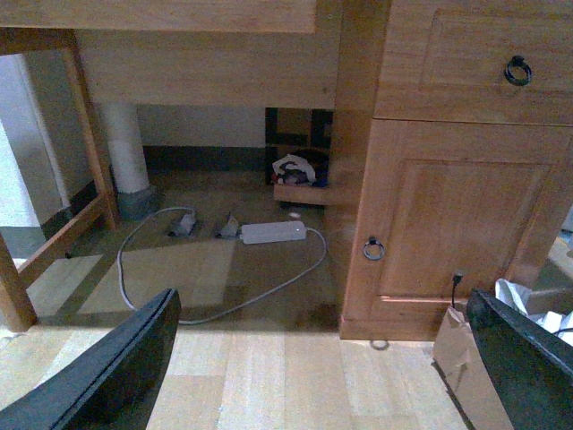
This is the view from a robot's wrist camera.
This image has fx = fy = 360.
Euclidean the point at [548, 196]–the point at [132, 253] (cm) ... 105.3
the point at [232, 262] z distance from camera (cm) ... 105.5
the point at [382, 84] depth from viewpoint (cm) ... 54.3
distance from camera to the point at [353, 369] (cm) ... 75.6
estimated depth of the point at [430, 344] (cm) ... 80.8
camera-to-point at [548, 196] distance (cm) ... 63.5
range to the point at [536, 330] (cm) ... 8.1
